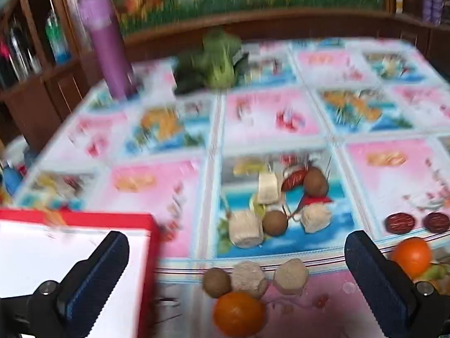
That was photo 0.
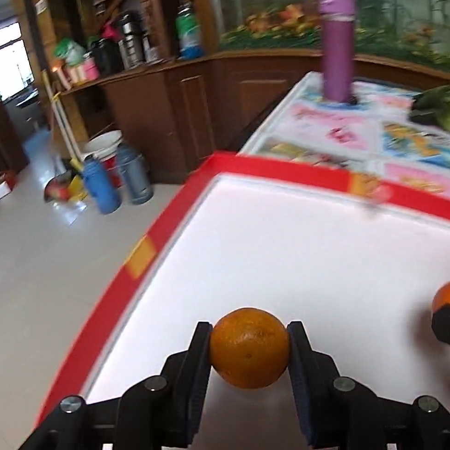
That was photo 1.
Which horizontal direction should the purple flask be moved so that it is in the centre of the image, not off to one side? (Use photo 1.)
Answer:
left
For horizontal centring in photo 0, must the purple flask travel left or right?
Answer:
right
